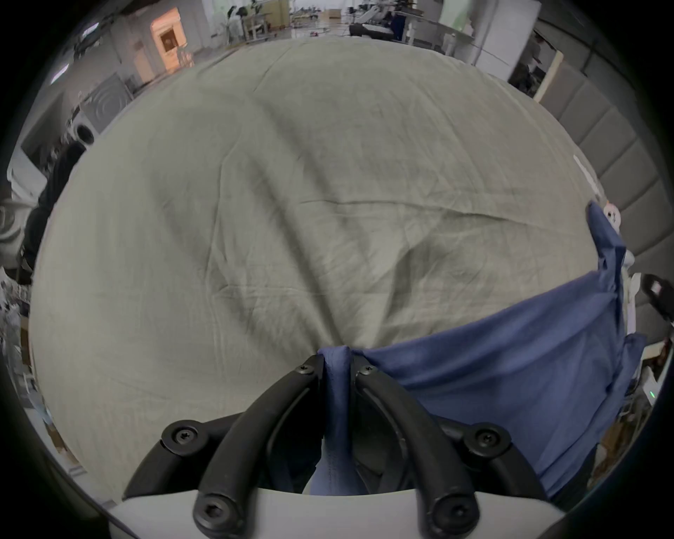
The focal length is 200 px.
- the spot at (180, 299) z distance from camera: 8.9 centimeters
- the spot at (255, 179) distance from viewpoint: 11.3 centimeters
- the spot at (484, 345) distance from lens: 9.4 centimeters
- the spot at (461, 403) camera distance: 9.2 centimeters
